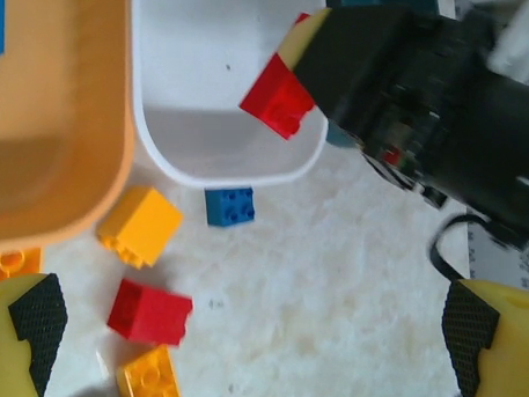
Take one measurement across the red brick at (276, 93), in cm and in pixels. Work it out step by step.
Actual span: about 3.3 cm
Edges: (257, 79), (305, 114)
Span in pixels = sqrt((305 - 257)^2 + (114 - 79)^2) = 59 px
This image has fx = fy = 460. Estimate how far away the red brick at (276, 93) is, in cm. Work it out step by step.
Depth = focal length * actual span / span in pixels = 460 * 3.3 / 59 = 25.7 cm
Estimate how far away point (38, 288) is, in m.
0.08
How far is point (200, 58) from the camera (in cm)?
34.9
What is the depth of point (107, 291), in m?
0.29
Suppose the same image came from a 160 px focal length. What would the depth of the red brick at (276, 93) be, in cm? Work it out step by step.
Depth = focal length * actual span / span in pixels = 160 * 3.3 / 59 = 8.9 cm
